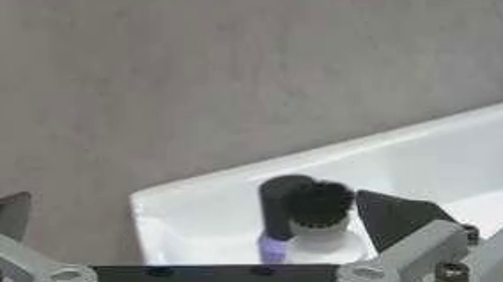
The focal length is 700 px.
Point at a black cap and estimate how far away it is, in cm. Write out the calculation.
Pixel: (319, 204)
Endpoints: (321, 181), (321, 226)
Apparent size = 226 - 181 = 45 px
Physical size ≈ 2.0 cm
Depth = focal length * physical size / apparent size = 700 * 2.0 / 45 = 31.1 cm
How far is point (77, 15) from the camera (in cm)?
54.1
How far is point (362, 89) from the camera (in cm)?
58.6
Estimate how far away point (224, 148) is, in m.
0.575
